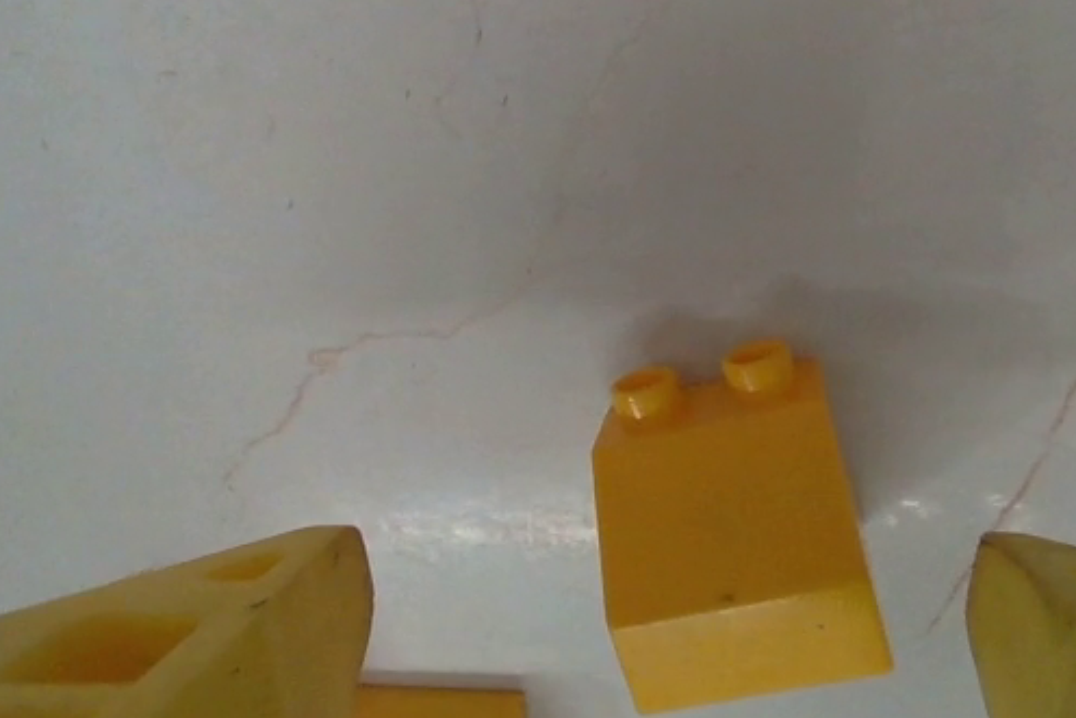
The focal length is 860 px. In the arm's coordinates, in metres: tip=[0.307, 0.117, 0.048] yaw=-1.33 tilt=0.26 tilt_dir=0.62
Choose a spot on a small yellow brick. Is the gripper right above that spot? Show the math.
Small yellow brick: at (729, 539)
Where the gripper would land: (679, 527)
Offset right in the image ≈ 0.007 m
Offset up in the image ≈ -0.001 m
Image right, in the arm's axes = (cos(yaw), sin(yaw)) = (cos(-1.33), sin(-1.33)) = (0.238, -0.971)
Image up, in the arm's axes = (-sin(yaw), cos(yaw)) = (0.971, 0.238)
Move = offset right · image right + offset up · image up = 0.007 · (0.238, -0.971) + (-0.001) · (0.971, 0.238) = (0.001, -0.007) m
New position = tip + move = (0.307, 0.117) + (0.001, -0.007) = (0.308, 0.110) m
Distance to move = √(0.001² + (-0.007)²) = 0.007 m
Lined up (within 0.02 m)? 0.007 < 0.02, so yes
